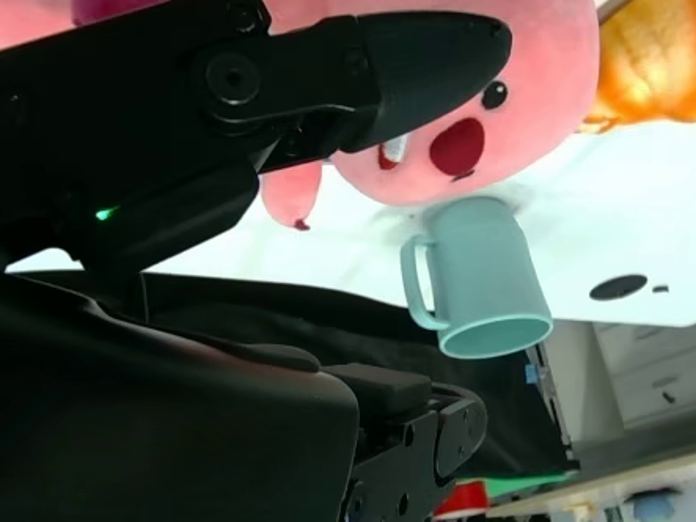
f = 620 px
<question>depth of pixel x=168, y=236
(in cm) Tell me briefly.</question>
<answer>Roughly 8cm.</answer>
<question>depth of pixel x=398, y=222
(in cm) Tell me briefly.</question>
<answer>Roughly 46cm.</answer>
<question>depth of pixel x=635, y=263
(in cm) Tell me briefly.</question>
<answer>Roughly 57cm.</answer>
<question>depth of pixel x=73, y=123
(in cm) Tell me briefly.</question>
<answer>Roughly 7cm.</answer>
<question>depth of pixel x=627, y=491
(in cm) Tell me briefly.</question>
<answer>Roughly 202cm.</answer>
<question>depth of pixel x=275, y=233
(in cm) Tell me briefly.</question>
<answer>Roughly 45cm.</answer>
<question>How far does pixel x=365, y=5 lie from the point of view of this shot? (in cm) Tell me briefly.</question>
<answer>About 19cm.</answer>
